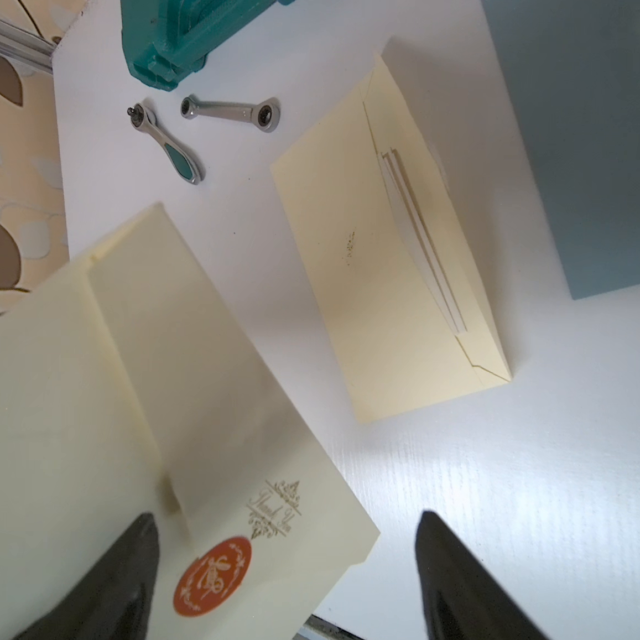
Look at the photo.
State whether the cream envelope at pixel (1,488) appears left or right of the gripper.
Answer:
left
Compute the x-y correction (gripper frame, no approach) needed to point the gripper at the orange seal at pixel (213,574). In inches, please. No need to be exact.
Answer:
1 to the left, 1 down
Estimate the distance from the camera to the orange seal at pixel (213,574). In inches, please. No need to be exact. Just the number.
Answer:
4
